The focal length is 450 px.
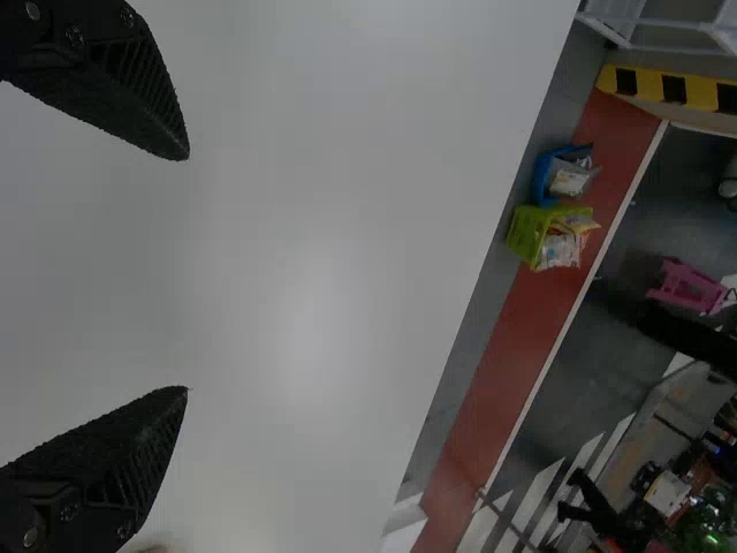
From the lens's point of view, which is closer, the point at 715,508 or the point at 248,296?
the point at 248,296

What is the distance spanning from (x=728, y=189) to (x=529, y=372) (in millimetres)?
2248

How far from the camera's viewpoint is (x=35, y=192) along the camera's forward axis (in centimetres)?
23.7

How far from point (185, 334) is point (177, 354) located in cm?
1.7

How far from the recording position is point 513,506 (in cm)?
434.0

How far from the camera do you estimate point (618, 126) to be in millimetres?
2223

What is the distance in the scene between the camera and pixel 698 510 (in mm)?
9168

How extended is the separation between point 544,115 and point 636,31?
0.480m

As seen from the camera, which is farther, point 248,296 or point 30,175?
point 248,296

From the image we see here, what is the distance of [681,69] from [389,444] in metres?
1.862

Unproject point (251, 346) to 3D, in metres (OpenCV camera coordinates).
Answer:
(-0.096, 0.061, 0.373)

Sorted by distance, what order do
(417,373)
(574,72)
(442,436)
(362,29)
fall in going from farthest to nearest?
(442,436)
(574,72)
(417,373)
(362,29)

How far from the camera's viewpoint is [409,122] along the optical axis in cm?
36.3

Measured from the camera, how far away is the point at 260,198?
12.47 inches

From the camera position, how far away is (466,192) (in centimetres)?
44.5

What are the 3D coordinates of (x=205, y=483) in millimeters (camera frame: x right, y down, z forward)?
(-150, 196, 416)

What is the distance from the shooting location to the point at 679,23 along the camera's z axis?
1358 millimetres

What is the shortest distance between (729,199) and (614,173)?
2.084 meters

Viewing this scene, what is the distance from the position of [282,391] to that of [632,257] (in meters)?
3.399

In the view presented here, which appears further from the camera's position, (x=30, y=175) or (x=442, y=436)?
(x=442, y=436)

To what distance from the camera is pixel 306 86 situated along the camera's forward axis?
0.982ft

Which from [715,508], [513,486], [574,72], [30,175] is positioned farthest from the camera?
[715,508]

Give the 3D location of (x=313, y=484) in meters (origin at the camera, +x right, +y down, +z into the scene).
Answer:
(-0.062, 0.246, 0.522)
